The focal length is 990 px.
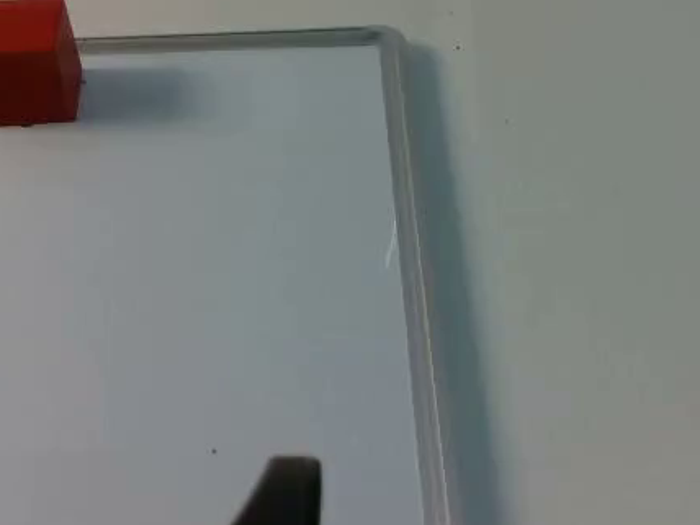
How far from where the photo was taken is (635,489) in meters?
0.412

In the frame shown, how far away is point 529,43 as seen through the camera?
24.06 inches

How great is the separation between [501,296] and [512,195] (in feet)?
0.230

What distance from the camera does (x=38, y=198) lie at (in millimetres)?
524

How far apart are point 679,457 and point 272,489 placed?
0.353m

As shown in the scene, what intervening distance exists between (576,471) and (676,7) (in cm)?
34.5

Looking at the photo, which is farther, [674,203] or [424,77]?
[424,77]

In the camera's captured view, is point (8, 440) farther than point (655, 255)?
No

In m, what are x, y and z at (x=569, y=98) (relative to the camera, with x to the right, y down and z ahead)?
(0.127, -0.095, 0.575)

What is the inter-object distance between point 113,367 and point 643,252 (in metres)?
0.262

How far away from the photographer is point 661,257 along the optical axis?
0.494 m

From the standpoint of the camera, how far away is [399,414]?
43.4cm

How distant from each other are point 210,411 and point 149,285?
8.0cm

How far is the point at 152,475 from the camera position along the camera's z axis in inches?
16.44

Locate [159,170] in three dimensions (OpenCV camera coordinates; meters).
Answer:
(-0.102, -0.049, 0.536)

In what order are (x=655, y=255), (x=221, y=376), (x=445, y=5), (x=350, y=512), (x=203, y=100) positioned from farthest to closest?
(x=445, y=5), (x=203, y=100), (x=655, y=255), (x=221, y=376), (x=350, y=512)

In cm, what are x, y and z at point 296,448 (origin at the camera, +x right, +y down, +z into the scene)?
(-2.3, 8.0, 42.5)

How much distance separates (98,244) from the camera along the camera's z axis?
19.76 inches

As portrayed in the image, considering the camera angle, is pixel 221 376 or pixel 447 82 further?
pixel 447 82

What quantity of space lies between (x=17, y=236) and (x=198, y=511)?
0.185 m

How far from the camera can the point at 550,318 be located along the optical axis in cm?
47.0

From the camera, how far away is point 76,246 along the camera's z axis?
50.1 centimetres

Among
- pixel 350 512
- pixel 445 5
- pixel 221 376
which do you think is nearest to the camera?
pixel 350 512
